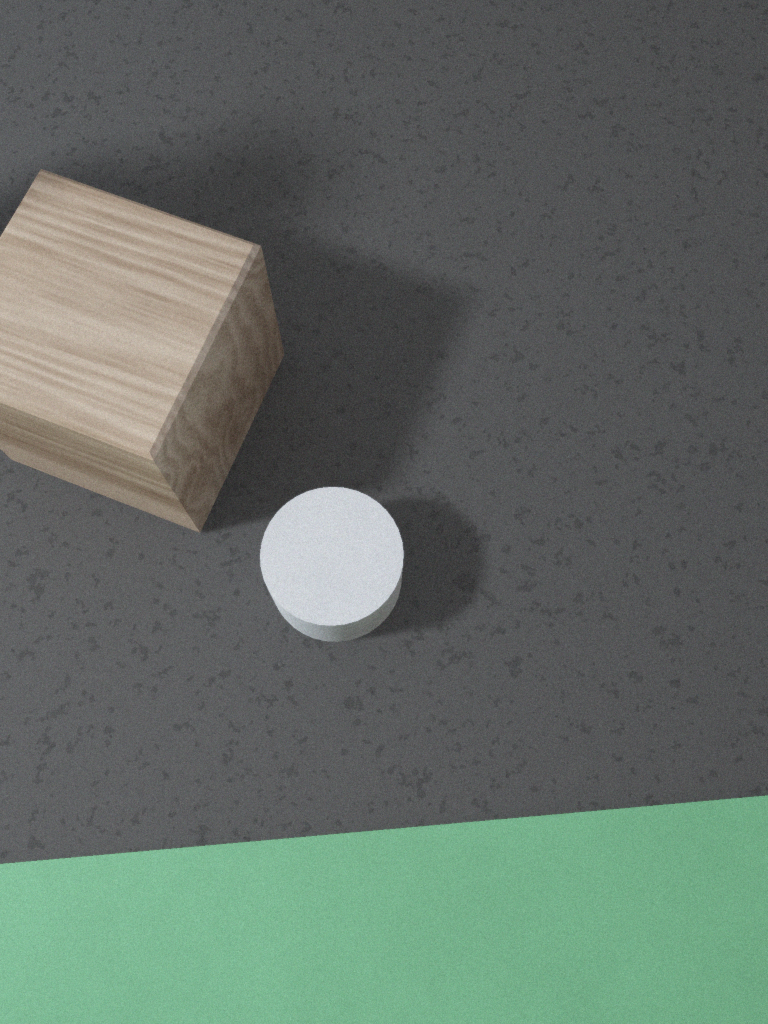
The spot at pixel 597,635 lies at a distance from the cap at pixel 333,563 of about 8 cm.
Measured in 3D, the distance from the block at pixel 130,347 to the spot at pixel 762,489 is 18 cm.
The 3D distance between the spot at pixel 218,417 and the spot at pixel 409,392 comes to 6 cm.
